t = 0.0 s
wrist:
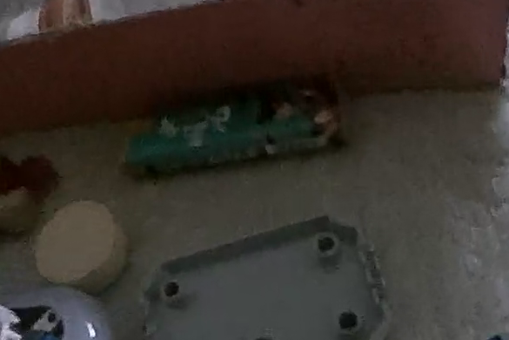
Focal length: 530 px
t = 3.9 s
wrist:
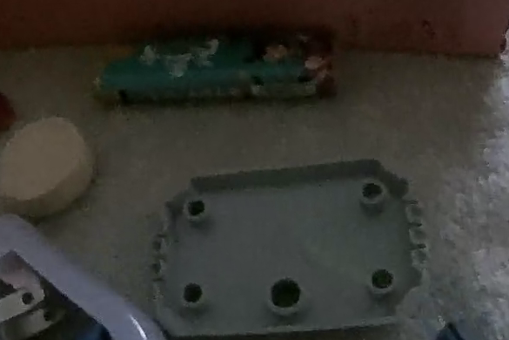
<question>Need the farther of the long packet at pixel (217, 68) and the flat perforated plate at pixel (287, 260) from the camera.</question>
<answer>long packet</answer>
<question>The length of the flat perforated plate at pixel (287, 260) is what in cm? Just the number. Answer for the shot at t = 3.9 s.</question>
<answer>6.9</answer>
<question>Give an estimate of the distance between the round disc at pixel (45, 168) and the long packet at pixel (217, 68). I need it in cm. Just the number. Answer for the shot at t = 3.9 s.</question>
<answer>5.9</answer>
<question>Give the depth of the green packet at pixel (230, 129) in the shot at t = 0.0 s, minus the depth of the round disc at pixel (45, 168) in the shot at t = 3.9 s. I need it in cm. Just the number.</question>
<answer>2.5</answer>
